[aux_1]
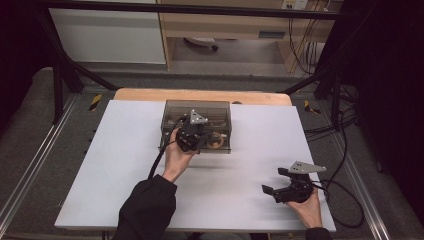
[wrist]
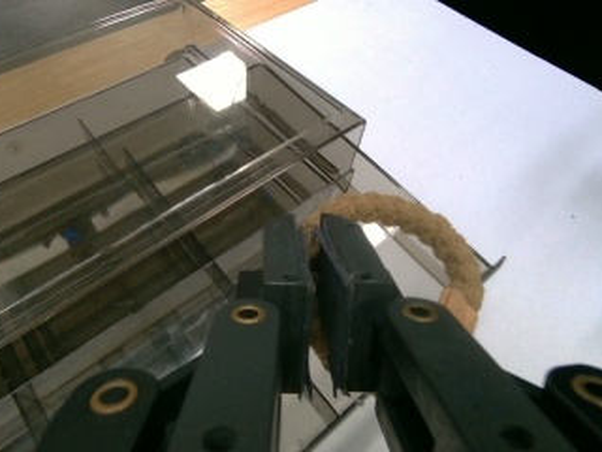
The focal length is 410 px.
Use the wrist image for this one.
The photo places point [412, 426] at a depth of 70 millimeters.
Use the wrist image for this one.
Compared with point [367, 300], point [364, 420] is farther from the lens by 124 millimeters.
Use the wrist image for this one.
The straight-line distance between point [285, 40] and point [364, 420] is 320 millimeters.
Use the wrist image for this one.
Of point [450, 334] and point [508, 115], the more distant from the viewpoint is point [508, 115].
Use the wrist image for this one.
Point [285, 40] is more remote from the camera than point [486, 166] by 66 millimeters.
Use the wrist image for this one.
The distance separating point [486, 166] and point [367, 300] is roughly 266 millimeters.
